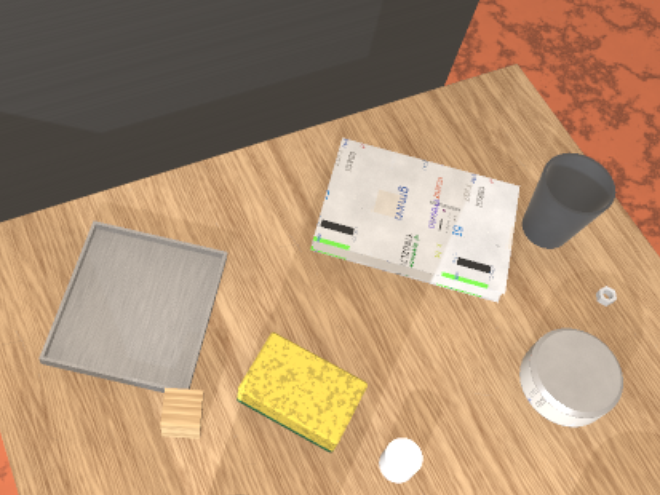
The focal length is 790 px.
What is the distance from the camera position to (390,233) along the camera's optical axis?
0.775 metres

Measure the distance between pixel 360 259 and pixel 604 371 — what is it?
0.243 m

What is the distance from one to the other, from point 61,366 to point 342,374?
244mm

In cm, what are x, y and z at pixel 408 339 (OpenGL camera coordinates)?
(7.3, -8.6, -74.4)

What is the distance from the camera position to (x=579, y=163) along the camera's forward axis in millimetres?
781

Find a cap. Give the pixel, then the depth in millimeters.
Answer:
(400, 460), 660 millimeters

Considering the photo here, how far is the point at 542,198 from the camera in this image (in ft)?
2.494

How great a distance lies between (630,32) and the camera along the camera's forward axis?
6.703 ft

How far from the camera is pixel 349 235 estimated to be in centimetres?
76.7

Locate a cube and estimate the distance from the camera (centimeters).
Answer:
(182, 412), 64.5 centimeters

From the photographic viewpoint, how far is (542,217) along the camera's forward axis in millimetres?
775

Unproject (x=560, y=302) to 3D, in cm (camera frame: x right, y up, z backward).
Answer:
(22.5, -5.4, -78.8)

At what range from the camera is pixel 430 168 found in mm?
821

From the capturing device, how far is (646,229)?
5.728 feet
